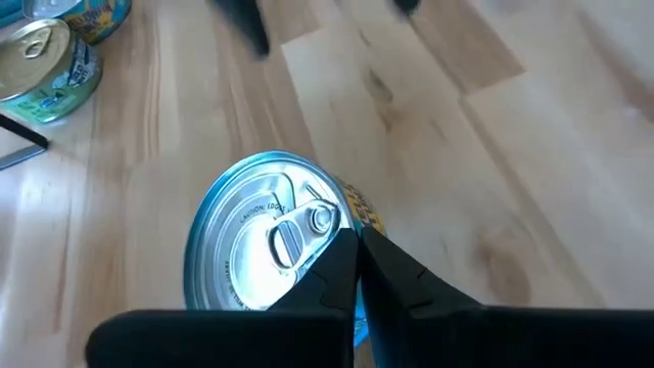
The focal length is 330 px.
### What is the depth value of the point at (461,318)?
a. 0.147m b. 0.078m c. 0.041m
c.

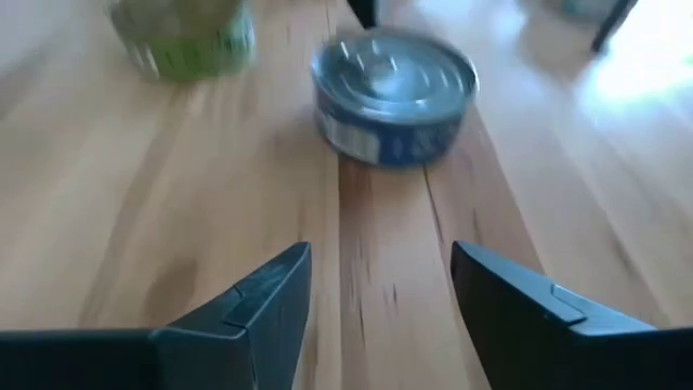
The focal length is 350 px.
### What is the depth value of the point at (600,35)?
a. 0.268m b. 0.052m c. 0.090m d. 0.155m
a.

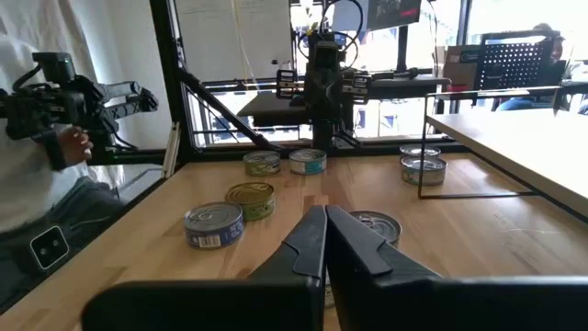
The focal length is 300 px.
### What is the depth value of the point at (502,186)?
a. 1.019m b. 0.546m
b.

